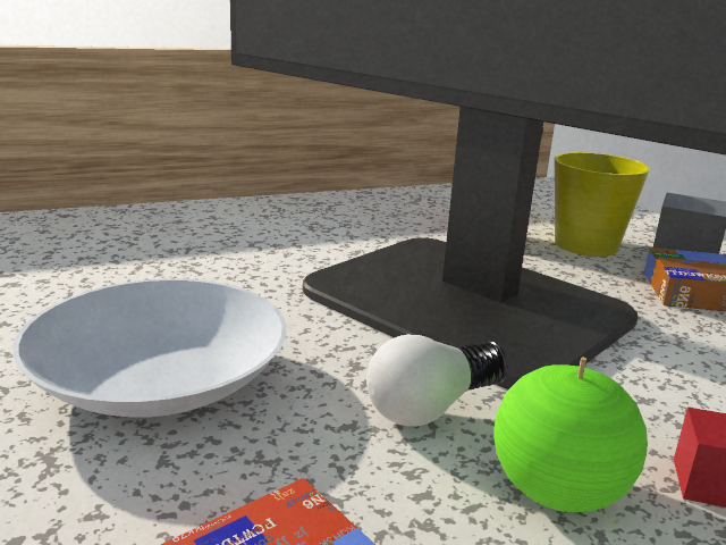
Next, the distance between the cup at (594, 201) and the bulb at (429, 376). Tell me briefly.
~0.34 m

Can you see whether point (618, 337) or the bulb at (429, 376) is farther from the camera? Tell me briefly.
Point (618, 337), by depth.

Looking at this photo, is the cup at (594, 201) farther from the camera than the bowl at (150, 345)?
yes

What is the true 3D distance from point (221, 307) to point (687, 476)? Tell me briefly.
Around 0.30 m.

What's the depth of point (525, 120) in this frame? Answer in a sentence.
I'd say 0.48 m.

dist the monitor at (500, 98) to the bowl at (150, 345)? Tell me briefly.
0.29 m

